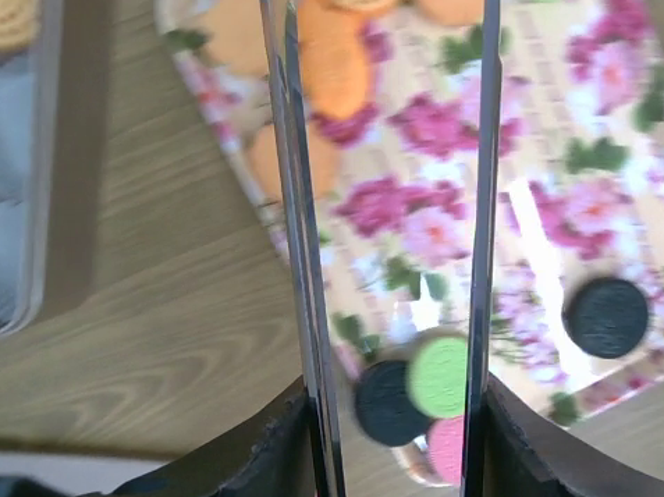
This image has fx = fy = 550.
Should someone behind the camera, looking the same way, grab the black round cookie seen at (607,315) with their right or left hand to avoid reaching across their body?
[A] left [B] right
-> B
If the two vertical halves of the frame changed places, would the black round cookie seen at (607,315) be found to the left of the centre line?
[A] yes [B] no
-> A
